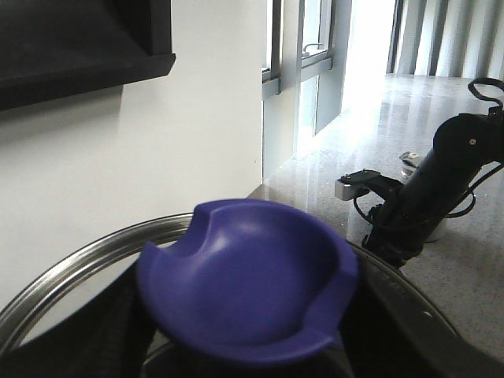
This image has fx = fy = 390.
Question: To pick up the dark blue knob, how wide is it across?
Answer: 5.0 centimetres.

